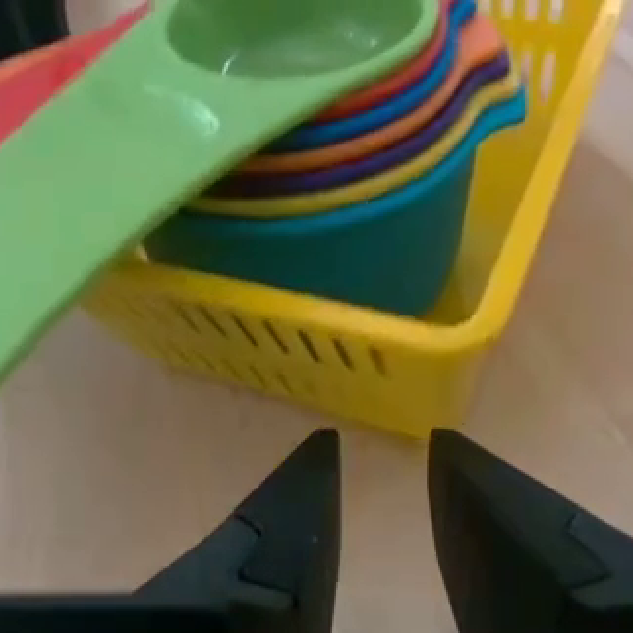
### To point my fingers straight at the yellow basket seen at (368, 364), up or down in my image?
up

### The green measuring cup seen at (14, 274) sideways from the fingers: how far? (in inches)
left 2.2

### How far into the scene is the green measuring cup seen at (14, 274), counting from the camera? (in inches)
3.5

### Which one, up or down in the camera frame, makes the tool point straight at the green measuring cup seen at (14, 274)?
up

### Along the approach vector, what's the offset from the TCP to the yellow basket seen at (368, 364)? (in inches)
0.3

